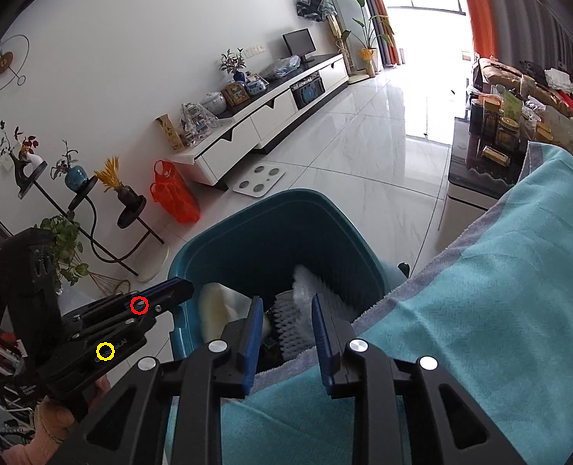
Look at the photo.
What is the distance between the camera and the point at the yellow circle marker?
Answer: 0.3 ft.
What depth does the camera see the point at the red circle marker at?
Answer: 0.4 ft.
